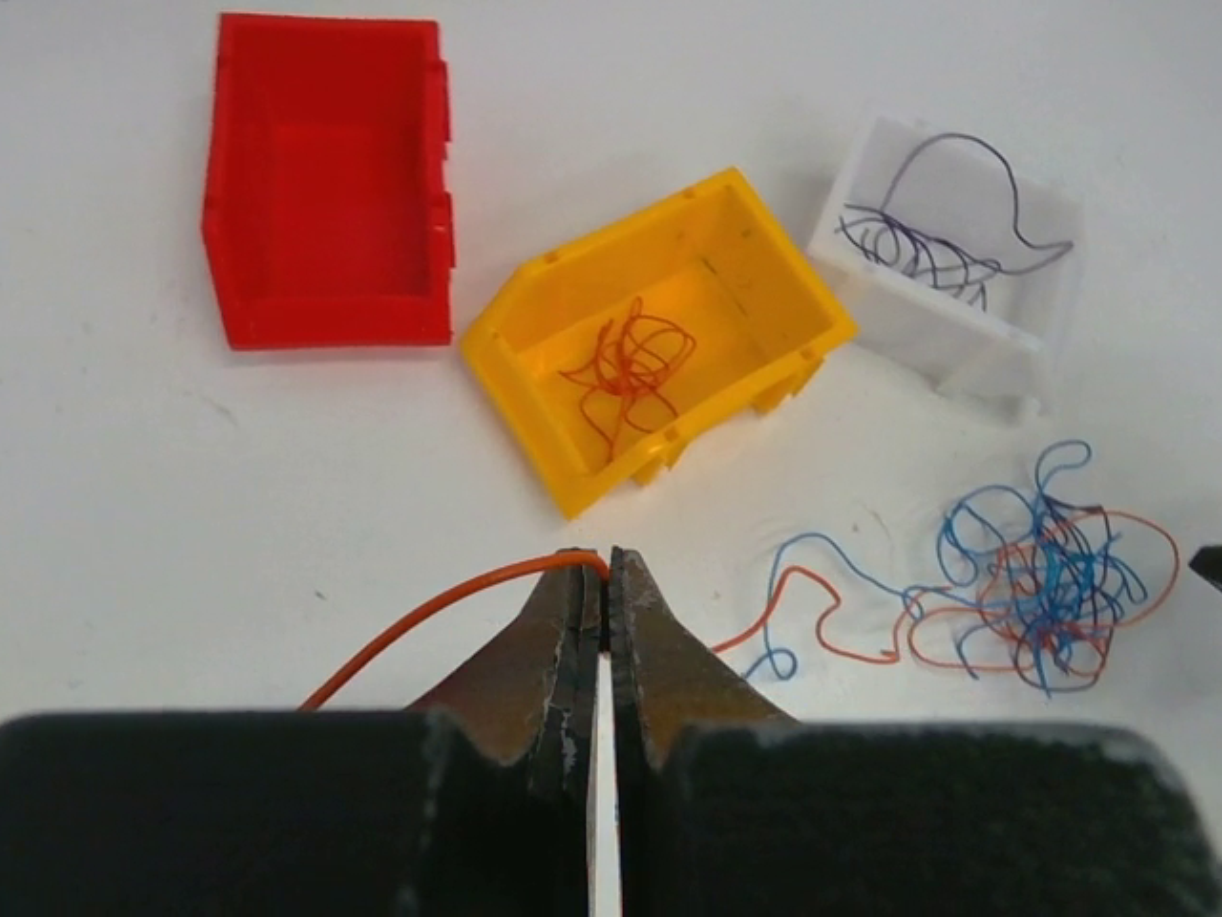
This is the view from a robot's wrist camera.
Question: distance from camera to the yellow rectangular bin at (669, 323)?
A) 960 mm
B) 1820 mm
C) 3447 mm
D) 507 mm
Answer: D

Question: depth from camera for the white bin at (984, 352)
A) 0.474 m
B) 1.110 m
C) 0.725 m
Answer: A

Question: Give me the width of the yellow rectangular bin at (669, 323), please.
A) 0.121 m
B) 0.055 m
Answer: A

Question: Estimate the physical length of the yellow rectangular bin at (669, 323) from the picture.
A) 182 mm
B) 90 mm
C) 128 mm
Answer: A

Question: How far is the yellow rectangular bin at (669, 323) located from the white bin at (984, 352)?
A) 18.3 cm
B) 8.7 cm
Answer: A

